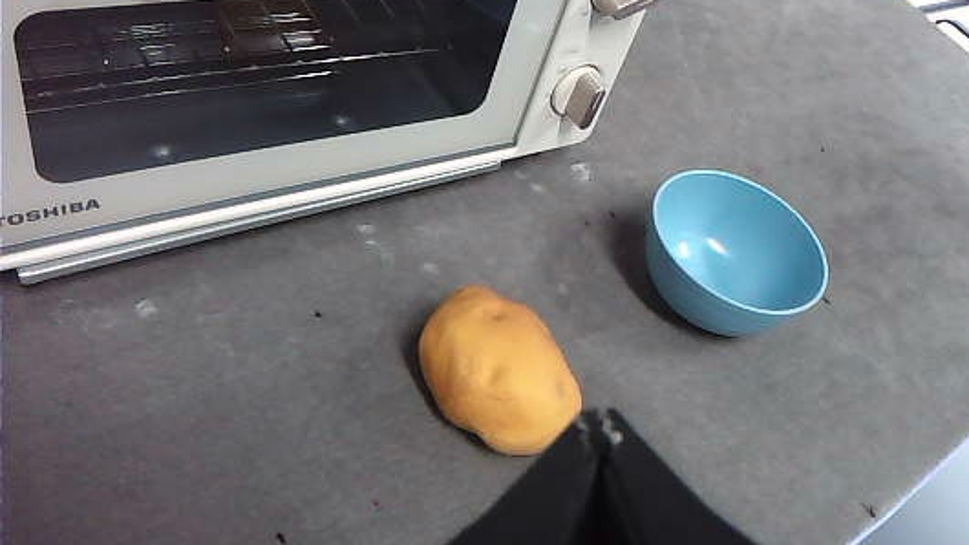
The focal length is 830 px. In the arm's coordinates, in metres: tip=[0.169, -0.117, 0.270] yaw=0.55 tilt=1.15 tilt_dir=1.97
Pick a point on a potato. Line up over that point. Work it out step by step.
Potato: at (498, 368)
Where the gripper would land: below the image
Gap right in the image ≈ 0.021 m
Gap up in the image ≈ 0.182 m
Image right, in the arm's axes = (cos(yaw), sin(yaw)) = (cos(0.55), sin(0.55)) = (0.853, 0.523)
Image up, in the arm's axes = (-sin(yaw), cos(yaw)) = (-0.523, 0.853)
Move = gap right × image right + gap up × image up = 0.021 × (0.853, 0.523) + 0.182 × (-0.523, 0.853) = (-0.077, 0.166) m
Goal = tip + move = (0.169, -0.117) + (-0.077, 0.166) = (0.092, 0.049) m
Length of the move = √((-0.077)² + 0.166²) = 0.183 m
Lined up before the move (within 0.02 m)? 0.183 ≥ 0.02, so no
